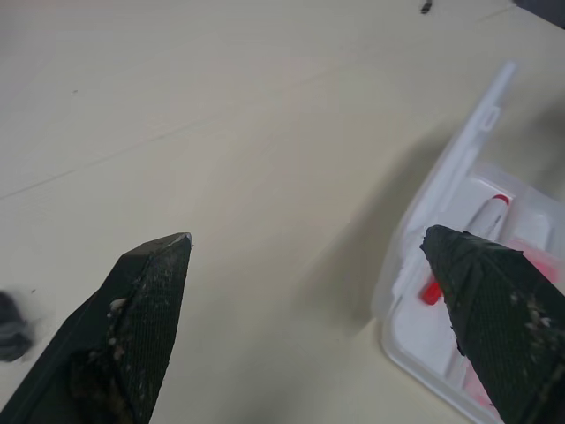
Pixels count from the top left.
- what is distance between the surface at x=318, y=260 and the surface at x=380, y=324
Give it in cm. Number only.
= 5.6
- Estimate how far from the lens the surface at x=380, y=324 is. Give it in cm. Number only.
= 21.4
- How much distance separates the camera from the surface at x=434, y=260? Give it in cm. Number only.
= 9.6
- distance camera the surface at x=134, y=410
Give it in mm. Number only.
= 64
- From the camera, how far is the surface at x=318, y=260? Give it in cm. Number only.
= 23.3
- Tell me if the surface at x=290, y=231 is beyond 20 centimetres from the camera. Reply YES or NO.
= YES
